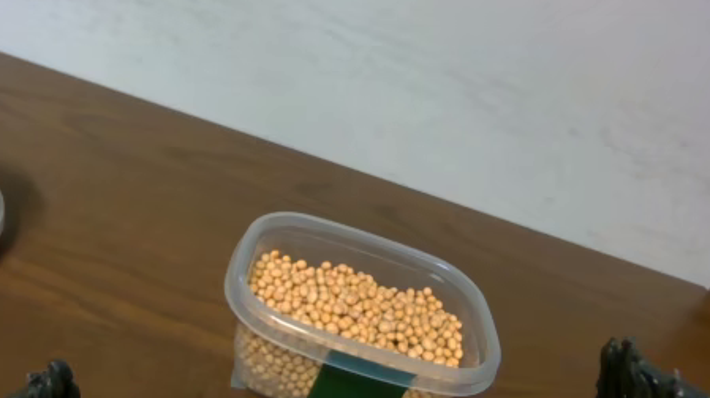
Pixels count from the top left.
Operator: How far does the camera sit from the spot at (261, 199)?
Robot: roughly 0.489 m
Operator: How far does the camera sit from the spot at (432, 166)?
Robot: roughly 0.642 m
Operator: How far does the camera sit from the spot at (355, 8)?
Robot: roughly 0.561 m
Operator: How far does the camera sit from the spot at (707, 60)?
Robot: roughly 0.595 m
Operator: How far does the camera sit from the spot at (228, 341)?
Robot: roughly 0.320 m
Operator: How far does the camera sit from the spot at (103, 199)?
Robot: roughly 0.404 m
